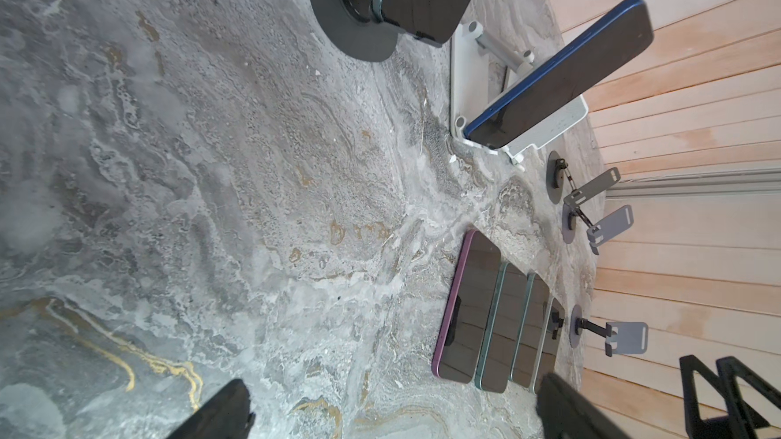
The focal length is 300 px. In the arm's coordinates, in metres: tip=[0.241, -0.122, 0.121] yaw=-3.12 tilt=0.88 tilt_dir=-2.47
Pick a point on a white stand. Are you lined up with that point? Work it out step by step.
White stand: pixel (463, 87)
Where the gripper would land, going straight down: (257, 319)
Error right in the picture ≈ 0.197 m
Error up in the picture ≈ 0.185 m
Picture right, in the arm's axes = (cos(yaw), sin(yaw)) = (cos(-3.12), sin(-3.12)) = (-1.000, -0.022)
Picture up, in the arm's axes = (-sin(yaw), cos(yaw)) = (0.022, -1.000)
Move = error right * picture right + error up * picture up = 0.197 * (-1.000, -0.022) + 0.185 * (0.022, -1.000) = (-0.193, -0.189) m
New position = tip + move = (0.241, -0.122) + (-0.193, -0.189) = (0.048, -0.311) m
Distance to move = sqrt((-0.193)^2 + (-0.189)^2) = 0.270 m
Lined up (within 0.02 m)? 0.270 >= 0.02, so no
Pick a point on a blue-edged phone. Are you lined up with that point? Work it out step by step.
Blue-edged phone: pixel (565, 74)
Where the gripper would land, going straight down: (257, 319)
Error right in the picture ≈ 0.201 m
Error up in the picture ≈ 0.167 m
Picture right, in the arm's axes = (cos(yaw), sin(yaw)) = (cos(-3.12), sin(-3.12)) = (-1.000, -0.022)
Picture up, in the arm's axes = (-sin(yaw), cos(yaw)) = (0.022, -1.000)
Move = error right * picture right + error up * picture up = 0.201 * (-1.000, -0.022) + 0.167 * (0.022, -1.000) = (-0.197, -0.171) m
New position = tip + move = (0.241, -0.122) + (-0.197, -0.171) = (0.044, -0.293) m
Distance to move = sqrt((-0.197)^2 + (-0.171)^2) = 0.261 m
Lined up (within 0.02 m)? 0.261 >= 0.02, so no
